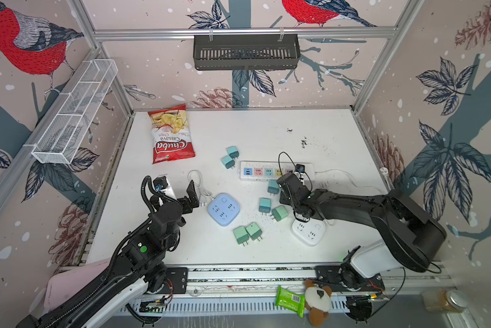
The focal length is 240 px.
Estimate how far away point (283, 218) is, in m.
0.86
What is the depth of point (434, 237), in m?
0.45
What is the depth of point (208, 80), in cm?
115.5
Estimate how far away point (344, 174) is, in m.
0.98
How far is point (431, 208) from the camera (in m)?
0.80
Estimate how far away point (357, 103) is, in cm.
122.2
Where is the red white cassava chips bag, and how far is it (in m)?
(172, 140), 1.063 m
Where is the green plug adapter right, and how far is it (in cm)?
(255, 232), 82.0 cm
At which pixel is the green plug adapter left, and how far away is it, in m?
(240, 232), 0.835 m
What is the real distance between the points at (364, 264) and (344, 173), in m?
0.44
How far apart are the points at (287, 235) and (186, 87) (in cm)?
79.6
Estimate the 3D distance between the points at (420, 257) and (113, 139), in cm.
117.8
